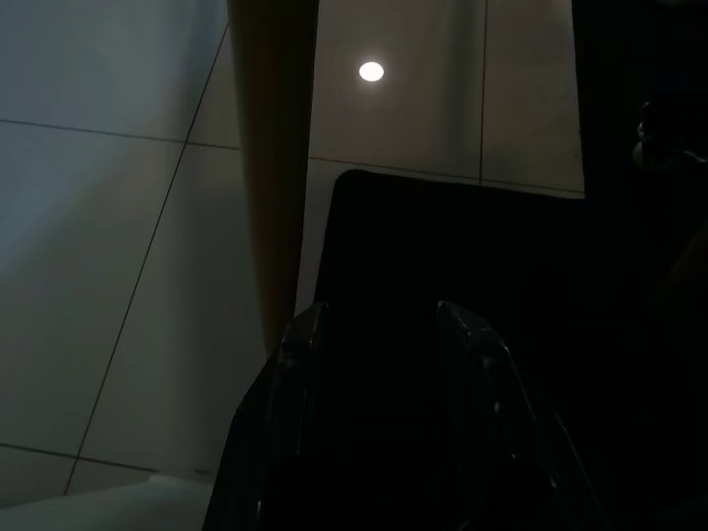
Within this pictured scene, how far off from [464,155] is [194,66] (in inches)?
25.35

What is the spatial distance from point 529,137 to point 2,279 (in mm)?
1047

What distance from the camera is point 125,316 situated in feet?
2.61

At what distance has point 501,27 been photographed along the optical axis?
1.04 meters

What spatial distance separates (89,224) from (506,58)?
3.109 feet

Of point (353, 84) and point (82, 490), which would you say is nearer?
point (82, 490)

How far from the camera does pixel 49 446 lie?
0.71 metres

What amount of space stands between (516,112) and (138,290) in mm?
831

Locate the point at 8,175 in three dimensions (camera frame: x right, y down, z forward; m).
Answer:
(-0.710, -0.185, 0.907)

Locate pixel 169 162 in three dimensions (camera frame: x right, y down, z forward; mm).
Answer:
(-389, -215, 925)

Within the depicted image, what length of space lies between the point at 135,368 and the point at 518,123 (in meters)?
0.87

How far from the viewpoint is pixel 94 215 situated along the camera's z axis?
2.864 ft

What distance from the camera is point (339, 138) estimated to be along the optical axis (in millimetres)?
935

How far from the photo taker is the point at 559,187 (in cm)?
87.6

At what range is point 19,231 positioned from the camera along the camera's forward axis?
85.6cm

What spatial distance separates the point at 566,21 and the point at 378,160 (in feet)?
1.95

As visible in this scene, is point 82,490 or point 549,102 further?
point 549,102

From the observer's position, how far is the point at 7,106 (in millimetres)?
978

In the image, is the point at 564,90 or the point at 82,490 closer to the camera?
the point at 82,490

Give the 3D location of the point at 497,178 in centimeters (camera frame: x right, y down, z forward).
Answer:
(27.4, -17.2, 88.7)

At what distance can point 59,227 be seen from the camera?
0.86 metres
